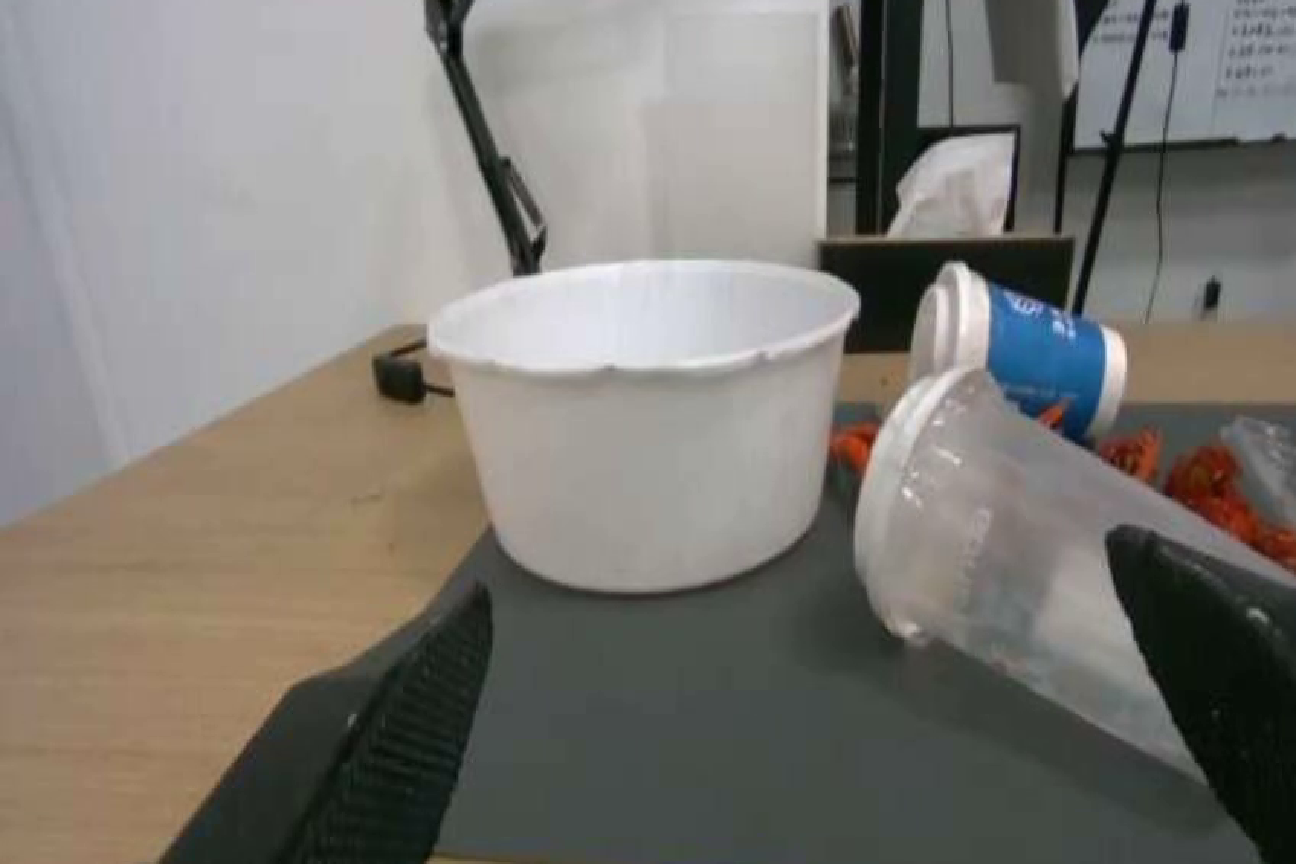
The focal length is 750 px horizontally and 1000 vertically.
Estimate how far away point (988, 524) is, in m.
0.26
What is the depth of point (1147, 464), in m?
0.40
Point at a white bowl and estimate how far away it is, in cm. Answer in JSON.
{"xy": [649, 402], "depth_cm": 31.0}
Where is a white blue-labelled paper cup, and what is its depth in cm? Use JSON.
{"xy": [1050, 356], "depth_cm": 45.9}
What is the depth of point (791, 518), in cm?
37.8
